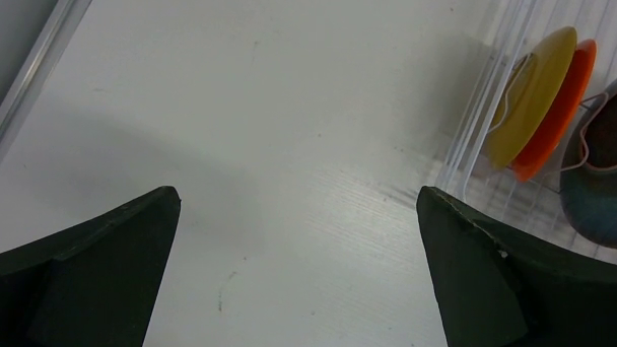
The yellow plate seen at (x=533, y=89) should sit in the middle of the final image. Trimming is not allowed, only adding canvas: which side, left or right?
right

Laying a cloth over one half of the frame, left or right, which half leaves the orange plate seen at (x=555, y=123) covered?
right

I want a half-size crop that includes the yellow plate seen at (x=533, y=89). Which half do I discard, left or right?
left

